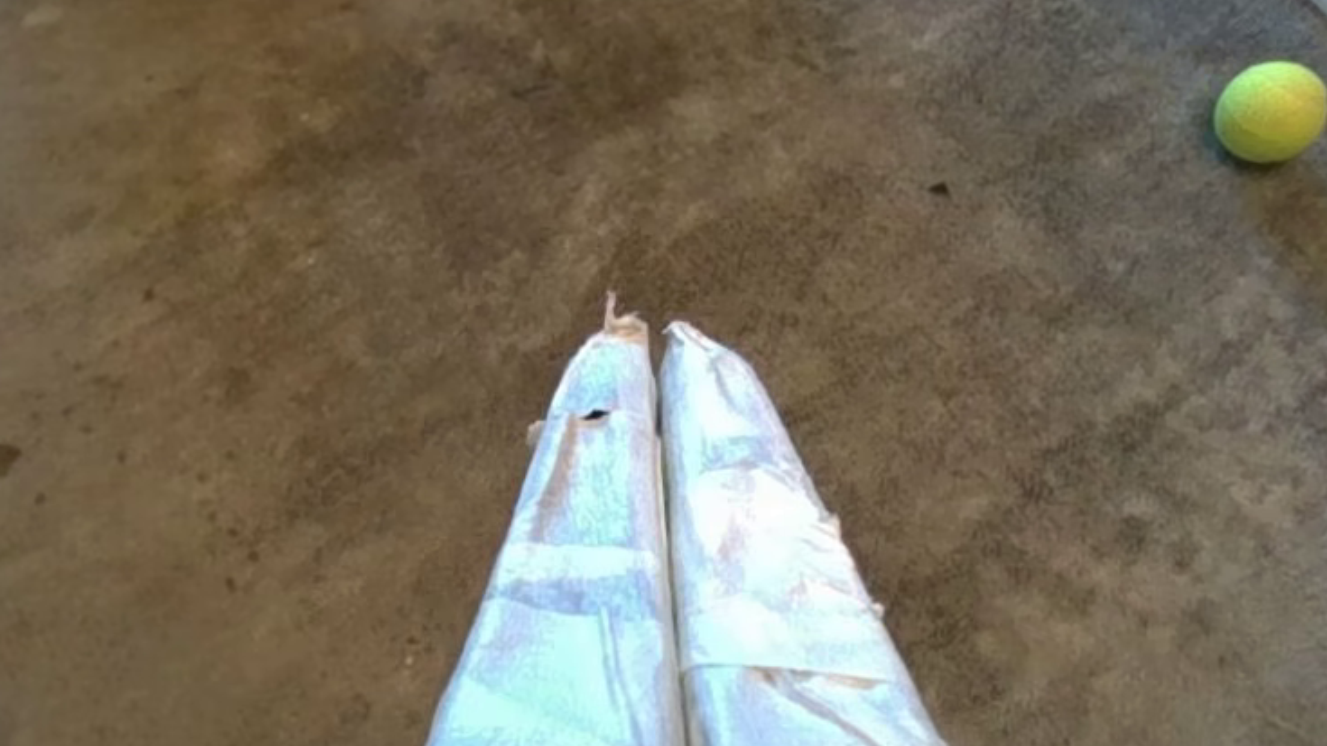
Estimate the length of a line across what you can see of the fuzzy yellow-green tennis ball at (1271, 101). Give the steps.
Real size ≈ 6.4 cm
Edge pixels: (1271, 62), (1271, 161)
Size in the image = 161 - 62 = 99 px
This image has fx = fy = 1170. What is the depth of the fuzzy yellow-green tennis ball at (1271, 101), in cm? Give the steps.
Depth = focal length × real size / size in the image = 1170 × 6.4 / 99 = 75.6 cm
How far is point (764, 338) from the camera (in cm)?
75.2
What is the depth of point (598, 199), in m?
0.79
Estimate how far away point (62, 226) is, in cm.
78.4
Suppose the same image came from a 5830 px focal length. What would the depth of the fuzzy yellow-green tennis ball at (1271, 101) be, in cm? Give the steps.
Depth = focal length × real size / size in the image = 5830 × 6.4 / 99 = 376.9 cm
